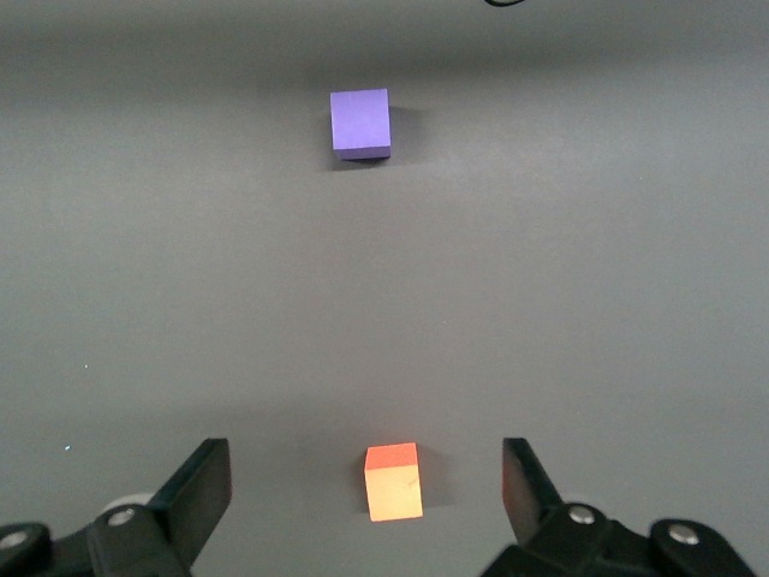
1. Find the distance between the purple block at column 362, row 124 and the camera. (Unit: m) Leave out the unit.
0.498
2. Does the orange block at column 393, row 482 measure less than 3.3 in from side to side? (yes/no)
Yes.
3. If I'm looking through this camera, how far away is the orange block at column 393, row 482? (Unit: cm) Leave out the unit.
53.1
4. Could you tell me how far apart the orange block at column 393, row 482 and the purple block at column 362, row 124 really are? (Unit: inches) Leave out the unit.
15.8
